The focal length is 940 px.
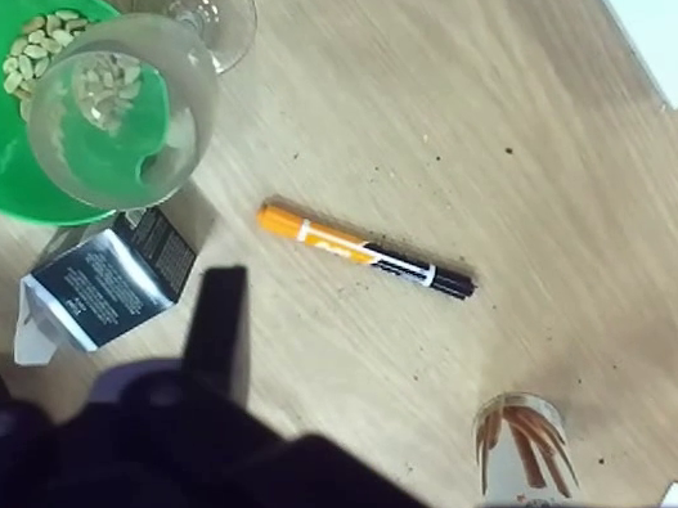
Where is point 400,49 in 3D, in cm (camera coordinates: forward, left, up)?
(60.3, -4.0, 13.3)

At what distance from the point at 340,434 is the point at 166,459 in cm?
64.8

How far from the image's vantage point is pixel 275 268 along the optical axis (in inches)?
26.75

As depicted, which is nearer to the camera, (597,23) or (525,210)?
(597,23)

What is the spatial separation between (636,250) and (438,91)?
17.9 centimetres

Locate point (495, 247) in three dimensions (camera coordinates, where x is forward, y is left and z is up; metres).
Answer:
(0.661, -0.109, 0.005)

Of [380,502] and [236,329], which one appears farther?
[236,329]

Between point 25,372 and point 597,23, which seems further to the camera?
point 25,372

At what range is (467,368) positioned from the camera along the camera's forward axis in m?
0.71

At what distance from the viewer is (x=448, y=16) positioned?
0.59 m

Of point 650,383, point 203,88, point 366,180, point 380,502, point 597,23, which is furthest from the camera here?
point 650,383

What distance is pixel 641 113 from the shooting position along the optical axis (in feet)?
2.01

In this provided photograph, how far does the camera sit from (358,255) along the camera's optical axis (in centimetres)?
65.3

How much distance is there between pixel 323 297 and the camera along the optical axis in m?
0.69

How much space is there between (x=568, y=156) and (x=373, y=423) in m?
0.26

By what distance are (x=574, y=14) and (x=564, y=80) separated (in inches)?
1.69

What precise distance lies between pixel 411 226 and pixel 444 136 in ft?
0.23

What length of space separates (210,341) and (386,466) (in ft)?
2.11

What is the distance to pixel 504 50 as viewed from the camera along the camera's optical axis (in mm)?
600

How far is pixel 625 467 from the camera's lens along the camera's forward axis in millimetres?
736

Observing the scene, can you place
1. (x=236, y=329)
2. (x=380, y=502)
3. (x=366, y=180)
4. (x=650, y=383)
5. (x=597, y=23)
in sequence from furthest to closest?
1. (x=650, y=383)
2. (x=366, y=180)
3. (x=597, y=23)
4. (x=236, y=329)
5. (x=380, y=502)

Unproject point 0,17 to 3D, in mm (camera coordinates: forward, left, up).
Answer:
(583, 212, 149)

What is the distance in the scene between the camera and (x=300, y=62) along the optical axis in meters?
0.61
